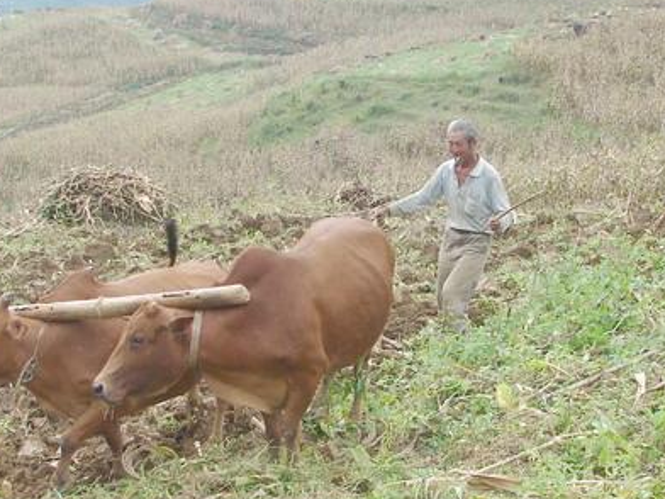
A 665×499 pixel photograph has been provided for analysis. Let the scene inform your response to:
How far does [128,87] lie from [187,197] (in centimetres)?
2132

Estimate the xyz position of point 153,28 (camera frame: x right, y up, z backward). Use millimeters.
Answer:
(-7319, 9055, -47557)

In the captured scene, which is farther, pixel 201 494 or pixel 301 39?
pixel 301 39

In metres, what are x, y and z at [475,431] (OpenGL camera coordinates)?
(0.77, -0.99, -6.31)

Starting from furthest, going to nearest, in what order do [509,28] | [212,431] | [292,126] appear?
[509,28] > [292,126] > [212,431]

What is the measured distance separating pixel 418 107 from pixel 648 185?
1137cm

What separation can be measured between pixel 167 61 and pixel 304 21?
7938 mm

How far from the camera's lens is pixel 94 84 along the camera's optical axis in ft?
126

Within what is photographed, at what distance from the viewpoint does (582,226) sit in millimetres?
10888

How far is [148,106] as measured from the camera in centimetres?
3180

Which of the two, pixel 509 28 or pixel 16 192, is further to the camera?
pixel 509 28

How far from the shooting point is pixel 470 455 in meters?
6.04

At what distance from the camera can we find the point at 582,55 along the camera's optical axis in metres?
23.4

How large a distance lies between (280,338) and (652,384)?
2.00 m

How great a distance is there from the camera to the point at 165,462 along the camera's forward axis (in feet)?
22.7

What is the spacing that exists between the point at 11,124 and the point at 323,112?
44.0 feet

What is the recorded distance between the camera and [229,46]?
1696 inches

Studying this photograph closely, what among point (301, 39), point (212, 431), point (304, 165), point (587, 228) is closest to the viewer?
point (212, 431)

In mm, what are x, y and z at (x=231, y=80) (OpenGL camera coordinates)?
(-2872, 4804, -33107)

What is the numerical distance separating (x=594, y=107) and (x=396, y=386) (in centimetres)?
1398

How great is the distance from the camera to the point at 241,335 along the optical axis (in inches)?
251

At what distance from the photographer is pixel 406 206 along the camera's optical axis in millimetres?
8280

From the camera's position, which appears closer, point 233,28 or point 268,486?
point 268,486
